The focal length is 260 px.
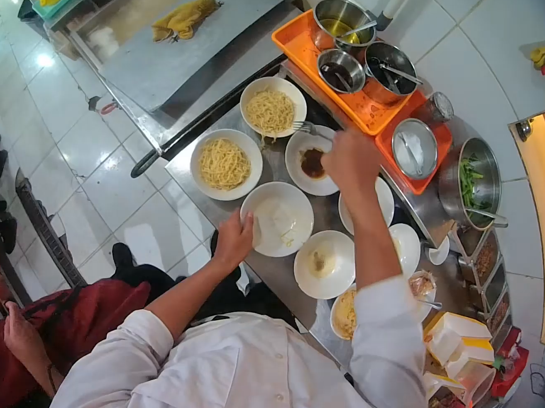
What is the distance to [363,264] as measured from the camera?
39.2 cm

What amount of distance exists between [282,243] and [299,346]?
24.4 centimetres

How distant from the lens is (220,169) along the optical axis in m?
0.551

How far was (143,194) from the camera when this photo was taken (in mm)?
1377

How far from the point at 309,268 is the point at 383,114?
40.8 cm

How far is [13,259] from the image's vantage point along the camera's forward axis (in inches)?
43.68

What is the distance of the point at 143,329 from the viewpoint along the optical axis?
341 millimetres

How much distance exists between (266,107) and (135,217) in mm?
1157

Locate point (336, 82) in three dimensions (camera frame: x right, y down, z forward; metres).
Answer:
(0.160, -0.278, 0.539)

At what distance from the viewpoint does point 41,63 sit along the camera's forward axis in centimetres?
129.1

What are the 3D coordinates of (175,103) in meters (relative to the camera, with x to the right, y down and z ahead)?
(-0.233, -0.252, 0.568)

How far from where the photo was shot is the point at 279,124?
1.914 feet

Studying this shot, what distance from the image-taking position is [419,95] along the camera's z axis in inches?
20.80

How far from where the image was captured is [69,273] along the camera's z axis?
1.232m

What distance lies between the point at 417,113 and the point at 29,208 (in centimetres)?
220.1

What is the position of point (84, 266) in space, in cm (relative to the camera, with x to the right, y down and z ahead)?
(-116.2, 41.8, 126.3)

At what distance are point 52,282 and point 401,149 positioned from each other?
195.4cm

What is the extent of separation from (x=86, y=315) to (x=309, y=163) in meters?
0.698
